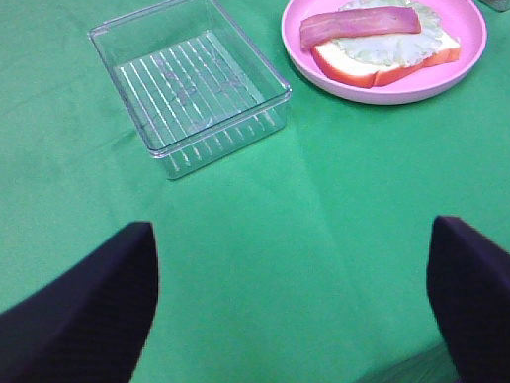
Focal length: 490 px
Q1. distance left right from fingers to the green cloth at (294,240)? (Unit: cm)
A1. right: 0.6

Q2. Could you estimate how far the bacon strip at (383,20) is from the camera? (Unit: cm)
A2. 51.1

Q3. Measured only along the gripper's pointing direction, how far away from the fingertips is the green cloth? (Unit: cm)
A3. 22.9

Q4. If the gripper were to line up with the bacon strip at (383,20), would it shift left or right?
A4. right

